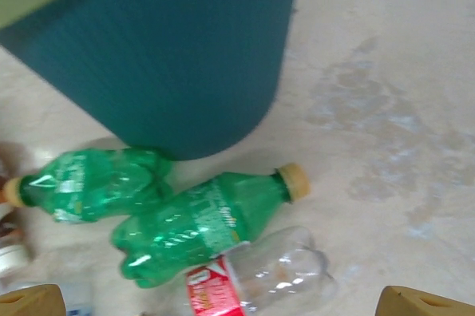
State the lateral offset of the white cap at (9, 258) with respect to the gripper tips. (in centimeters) left: 19.0 cm
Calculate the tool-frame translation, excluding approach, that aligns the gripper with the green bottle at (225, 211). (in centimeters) right: 0.3 cm, down: 4.6 cm
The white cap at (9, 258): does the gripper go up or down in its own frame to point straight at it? down
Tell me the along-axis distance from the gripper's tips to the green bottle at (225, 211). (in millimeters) about 127 mm
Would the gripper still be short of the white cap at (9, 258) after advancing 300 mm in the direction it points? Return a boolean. false
